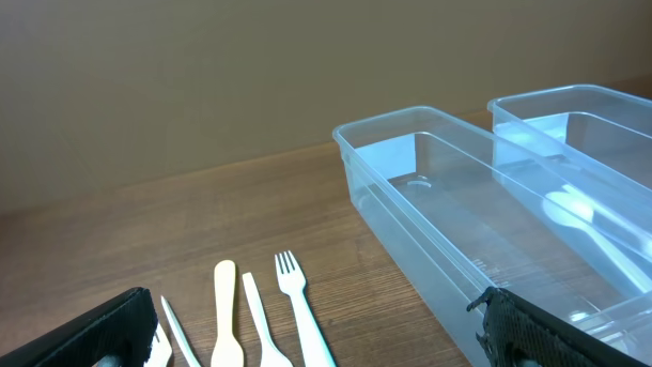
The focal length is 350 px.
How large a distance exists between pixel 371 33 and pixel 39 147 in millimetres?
563

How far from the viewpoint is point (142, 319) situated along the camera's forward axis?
89mm

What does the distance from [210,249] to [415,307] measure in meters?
0.247

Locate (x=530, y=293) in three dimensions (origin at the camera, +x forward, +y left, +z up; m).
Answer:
(0.294, -0.173, -0.093)

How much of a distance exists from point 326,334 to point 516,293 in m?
0.166

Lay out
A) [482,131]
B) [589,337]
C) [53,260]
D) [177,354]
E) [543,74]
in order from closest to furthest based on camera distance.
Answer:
[589,337], [177,354], [482,131], [53,260], [543,74]

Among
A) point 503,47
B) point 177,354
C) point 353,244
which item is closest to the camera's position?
point 177,354

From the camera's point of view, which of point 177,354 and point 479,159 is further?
point 479,159

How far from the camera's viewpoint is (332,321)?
0.989 ft

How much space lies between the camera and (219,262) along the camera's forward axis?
39.2cm

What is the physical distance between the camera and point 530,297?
0.291 m

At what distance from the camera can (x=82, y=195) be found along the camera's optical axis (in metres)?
0.599

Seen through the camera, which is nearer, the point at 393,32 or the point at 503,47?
the point at 393,32

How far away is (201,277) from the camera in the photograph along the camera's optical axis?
374mm

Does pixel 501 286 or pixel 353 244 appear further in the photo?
pixel 353 244

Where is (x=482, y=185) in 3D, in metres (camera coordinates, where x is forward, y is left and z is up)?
(0.387, -0.174, -0.002)

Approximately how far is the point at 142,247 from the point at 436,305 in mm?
361

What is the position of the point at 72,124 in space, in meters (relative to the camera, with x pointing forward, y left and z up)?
(0.537, 0.401, 0.093)

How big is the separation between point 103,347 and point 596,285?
355mm

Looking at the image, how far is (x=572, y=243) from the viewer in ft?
1.067

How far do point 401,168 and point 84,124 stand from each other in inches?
19.49

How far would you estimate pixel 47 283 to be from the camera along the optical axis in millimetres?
406

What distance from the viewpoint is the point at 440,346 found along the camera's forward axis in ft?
0.875
